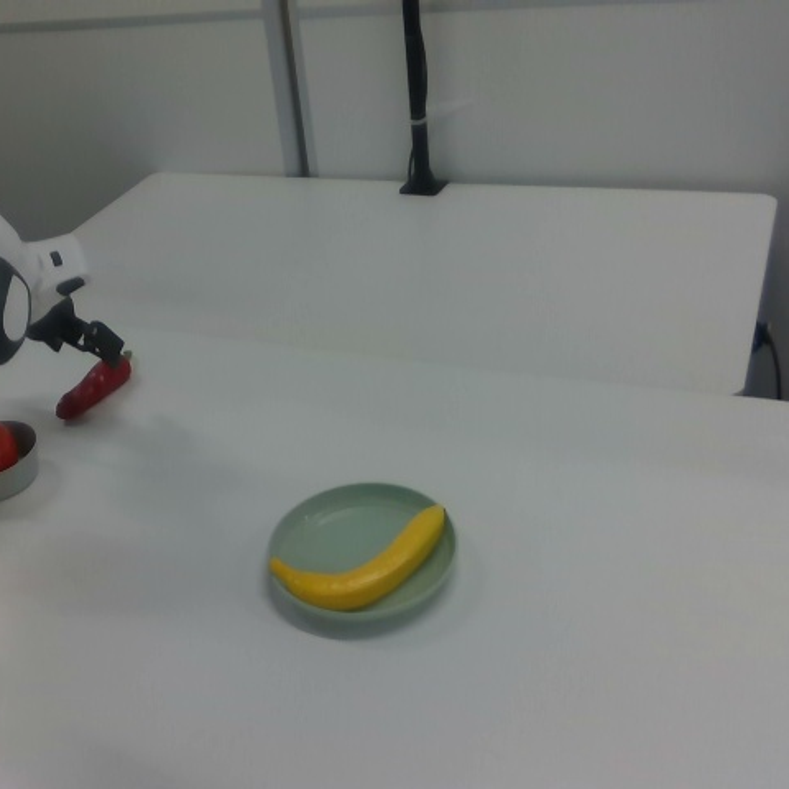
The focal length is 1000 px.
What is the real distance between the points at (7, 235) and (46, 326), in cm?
15.1
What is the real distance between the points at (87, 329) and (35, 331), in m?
0.066
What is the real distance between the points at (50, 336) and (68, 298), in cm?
5.1
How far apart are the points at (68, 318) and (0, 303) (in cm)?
18.6
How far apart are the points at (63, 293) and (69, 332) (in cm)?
8.5
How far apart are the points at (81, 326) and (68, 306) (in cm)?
3.5
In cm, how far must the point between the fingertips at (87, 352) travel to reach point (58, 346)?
4.4
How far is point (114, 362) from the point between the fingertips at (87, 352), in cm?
5.4
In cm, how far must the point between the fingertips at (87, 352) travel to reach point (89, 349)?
7.6
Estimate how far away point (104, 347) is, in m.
1.244
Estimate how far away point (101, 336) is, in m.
1.235
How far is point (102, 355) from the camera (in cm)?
127.7
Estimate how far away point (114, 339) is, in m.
1.259
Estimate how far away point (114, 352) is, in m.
1.267
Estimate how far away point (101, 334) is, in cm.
123.5
